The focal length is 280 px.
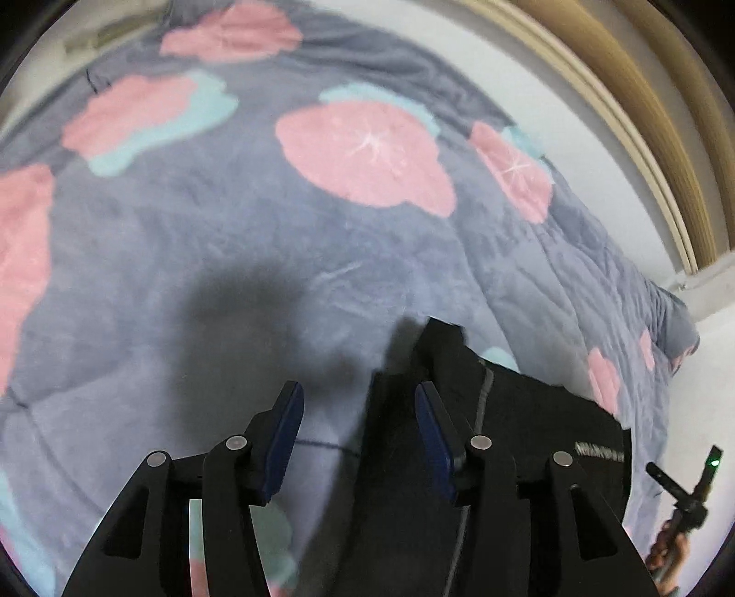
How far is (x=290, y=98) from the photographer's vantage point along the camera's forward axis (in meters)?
0.32

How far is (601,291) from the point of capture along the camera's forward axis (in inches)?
19.24

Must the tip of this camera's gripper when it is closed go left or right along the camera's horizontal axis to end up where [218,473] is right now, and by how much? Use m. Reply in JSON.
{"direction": "left", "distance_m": 0.038}

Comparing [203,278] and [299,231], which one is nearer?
[203,278]

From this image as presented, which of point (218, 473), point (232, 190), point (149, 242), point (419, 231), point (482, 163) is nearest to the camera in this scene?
point (218, 473)

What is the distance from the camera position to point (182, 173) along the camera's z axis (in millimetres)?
232

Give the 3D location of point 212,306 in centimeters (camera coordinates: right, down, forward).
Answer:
(-11.8, -0.6, 20.8)

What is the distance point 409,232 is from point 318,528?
30.3 cm

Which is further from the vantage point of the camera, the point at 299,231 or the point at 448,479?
the point at 299,231

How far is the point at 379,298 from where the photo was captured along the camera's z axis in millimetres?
266

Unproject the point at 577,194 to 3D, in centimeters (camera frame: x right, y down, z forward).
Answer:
(59.5, -33.0, 57.1)

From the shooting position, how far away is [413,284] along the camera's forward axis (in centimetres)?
28.7

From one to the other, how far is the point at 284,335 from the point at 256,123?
27.2 centimetres

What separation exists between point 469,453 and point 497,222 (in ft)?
1.31

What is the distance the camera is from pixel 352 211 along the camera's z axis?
28.8 centimetres

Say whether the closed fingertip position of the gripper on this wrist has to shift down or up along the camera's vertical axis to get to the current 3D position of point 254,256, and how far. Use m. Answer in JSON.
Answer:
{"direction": "up", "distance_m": 0.086}

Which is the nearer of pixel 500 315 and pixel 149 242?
pixel 149 242

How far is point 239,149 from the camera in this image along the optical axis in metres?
0.27

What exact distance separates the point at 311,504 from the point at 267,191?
28.6cm

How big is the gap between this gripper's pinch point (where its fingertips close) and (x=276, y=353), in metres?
0.11

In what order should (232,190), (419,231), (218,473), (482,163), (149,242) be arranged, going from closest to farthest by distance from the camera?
1. (218,473)
2. (149,242)
3. (232,190)
4. (419,231)
5. (482,163)

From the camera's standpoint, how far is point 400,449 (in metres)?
0.19

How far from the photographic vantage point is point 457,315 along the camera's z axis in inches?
11.67

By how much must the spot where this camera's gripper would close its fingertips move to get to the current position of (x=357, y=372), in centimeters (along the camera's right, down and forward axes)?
(-0.3, 1.3, 10.4)

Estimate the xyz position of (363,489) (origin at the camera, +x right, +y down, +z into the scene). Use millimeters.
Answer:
(2, 131, 188)

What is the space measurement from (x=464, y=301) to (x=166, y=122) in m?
0.44

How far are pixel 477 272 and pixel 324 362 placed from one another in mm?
222
